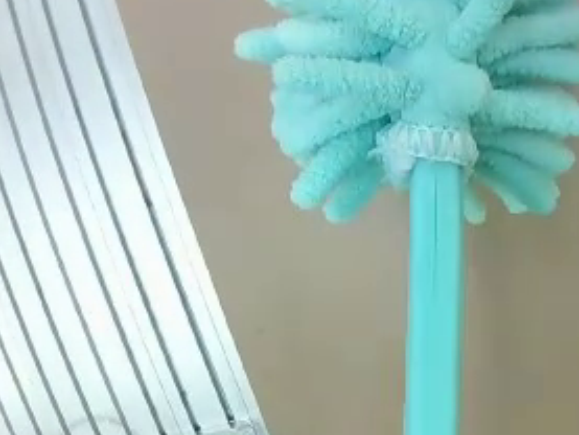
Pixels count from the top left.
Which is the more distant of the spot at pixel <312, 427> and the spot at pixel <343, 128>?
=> The spot at pixel <312, 427>.
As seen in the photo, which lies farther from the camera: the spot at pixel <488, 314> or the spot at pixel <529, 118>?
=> The spot at pixel <488, 314>.
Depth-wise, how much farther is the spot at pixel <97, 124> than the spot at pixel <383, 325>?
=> 20.3 centimeters.
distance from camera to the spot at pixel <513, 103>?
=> 15.3 centimeters.
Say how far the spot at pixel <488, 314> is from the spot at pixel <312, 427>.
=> 10.2 centimeters.
